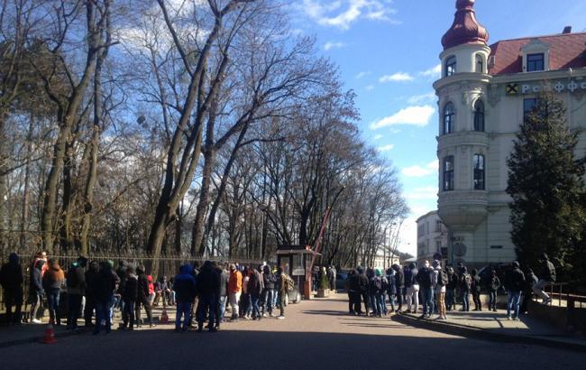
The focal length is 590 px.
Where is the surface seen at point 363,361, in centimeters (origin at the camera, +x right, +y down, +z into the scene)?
(123, 307, 1034)

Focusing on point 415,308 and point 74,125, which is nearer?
point 415,308

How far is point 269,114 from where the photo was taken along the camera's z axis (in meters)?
28.4

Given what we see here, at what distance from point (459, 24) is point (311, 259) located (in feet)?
60.3

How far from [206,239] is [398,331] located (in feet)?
67.7

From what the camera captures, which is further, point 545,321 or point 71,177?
point 71,177

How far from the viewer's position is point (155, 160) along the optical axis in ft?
108

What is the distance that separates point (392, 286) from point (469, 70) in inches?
792

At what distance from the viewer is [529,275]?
64.3 feet

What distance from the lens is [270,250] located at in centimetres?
6775

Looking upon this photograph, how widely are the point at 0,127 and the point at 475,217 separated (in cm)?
2757

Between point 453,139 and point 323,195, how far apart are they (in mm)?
14135

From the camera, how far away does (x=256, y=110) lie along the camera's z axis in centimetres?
2889

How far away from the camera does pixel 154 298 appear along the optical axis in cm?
2192

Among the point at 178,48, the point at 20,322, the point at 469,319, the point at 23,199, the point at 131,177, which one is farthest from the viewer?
the point at 131,177

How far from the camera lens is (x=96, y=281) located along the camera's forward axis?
14133mm

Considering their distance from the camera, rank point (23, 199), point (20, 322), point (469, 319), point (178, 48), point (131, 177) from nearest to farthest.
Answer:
1. point (20, 322)
2. point (469, 319)
3. point (178, 48)
4. point (23, 199)
5. point (131, 177)

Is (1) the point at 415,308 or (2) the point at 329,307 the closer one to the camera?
(1) the point at 415,308

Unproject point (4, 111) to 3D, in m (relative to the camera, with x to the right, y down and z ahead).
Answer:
(-10.42, -2.66, 21.50)

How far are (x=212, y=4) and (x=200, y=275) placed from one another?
46.2 ft

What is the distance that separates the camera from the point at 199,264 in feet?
69.0

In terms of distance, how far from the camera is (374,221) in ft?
221

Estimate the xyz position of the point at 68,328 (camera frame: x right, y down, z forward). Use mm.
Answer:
(-5507, 3512, 14609)
